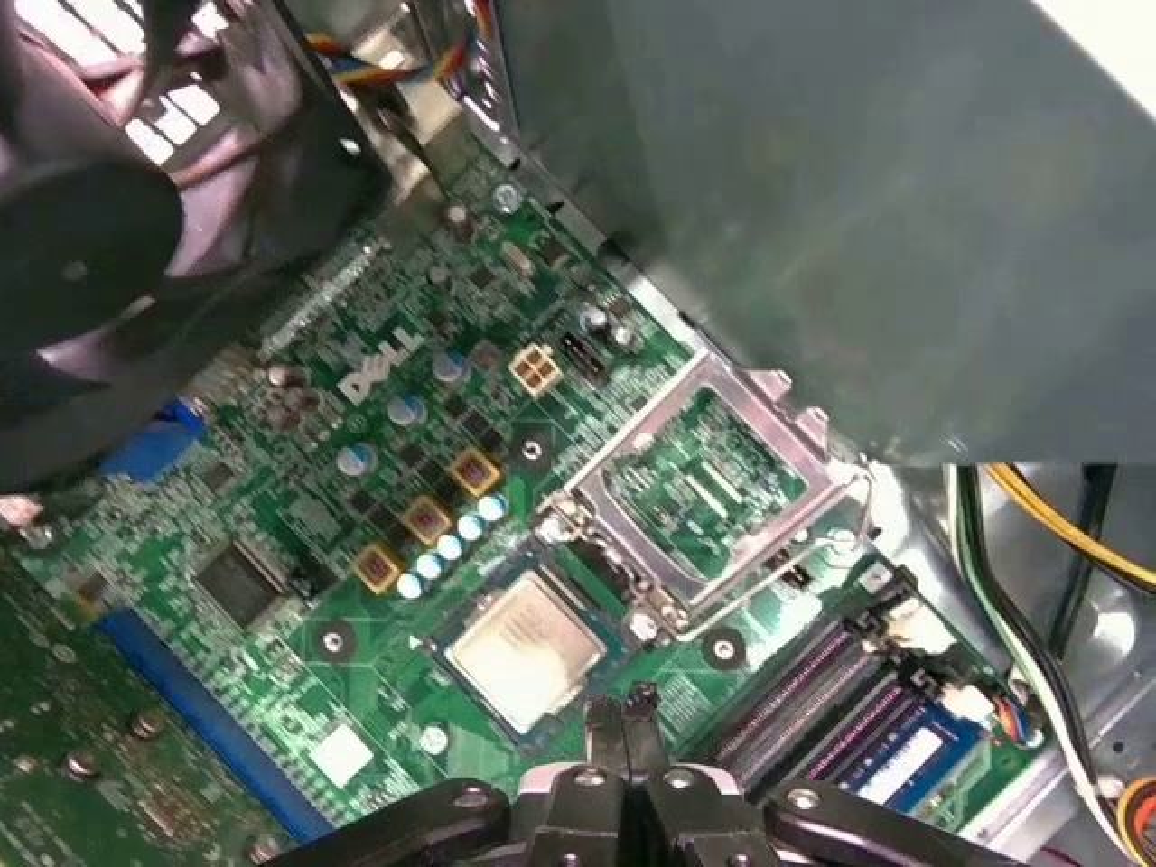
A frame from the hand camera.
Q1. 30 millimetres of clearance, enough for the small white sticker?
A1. Yes.

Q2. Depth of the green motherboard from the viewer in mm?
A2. 196 millimetres.

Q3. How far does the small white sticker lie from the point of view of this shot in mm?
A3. 193 millimetres.

